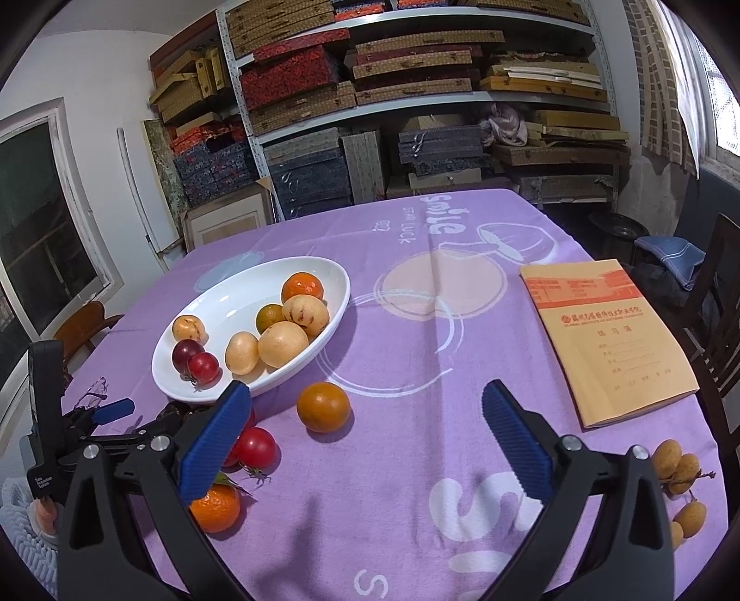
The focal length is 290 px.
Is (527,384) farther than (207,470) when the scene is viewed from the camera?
Yes

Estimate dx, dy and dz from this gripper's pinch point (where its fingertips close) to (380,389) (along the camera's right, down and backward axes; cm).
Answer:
(1.2, 3.4, -9.9)

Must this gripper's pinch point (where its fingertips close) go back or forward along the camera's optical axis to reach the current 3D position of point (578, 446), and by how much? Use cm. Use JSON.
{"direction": "back", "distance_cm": 7.2}

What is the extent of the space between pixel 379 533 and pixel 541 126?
56.99 inches

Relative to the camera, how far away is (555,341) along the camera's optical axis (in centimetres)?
21.1

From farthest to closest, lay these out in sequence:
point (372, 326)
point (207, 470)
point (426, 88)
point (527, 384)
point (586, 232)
point (586, 232) > point (426, 88) > point (372, 326) > point (527, 384) > point (207, 470)

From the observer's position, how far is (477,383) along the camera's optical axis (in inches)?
8.21

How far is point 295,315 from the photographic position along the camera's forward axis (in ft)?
0.830

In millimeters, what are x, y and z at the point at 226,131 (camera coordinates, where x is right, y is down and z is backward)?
(-908, -1134, -1443)

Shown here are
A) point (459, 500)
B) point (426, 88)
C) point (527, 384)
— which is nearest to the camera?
point (459, 500)

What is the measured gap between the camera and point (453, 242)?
41.7cm

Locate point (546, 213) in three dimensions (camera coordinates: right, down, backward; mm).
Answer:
(878, -439, -1117)

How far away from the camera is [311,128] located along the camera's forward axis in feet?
3.960

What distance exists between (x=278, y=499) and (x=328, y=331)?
0.143m

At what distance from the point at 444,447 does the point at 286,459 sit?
0.388ft

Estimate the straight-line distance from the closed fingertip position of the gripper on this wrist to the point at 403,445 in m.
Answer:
0.086

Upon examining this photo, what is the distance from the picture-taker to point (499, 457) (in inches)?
6.08

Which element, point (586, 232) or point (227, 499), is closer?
point (227, 499)

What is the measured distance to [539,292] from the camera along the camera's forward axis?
0.267 metres

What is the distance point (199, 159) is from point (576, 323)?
1.866 m

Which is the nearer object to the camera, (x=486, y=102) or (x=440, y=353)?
(x=440, y=353)

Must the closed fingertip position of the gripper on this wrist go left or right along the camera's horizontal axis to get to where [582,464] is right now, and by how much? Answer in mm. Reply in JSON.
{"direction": "right", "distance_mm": 58}

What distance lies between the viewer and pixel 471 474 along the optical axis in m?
0.151

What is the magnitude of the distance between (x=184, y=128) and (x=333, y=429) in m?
1.931

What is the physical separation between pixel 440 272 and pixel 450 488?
263 millimetres

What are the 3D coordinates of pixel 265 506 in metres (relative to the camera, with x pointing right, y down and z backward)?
(-0.071, 0.144, -0.156)

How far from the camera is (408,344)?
0.865 feet
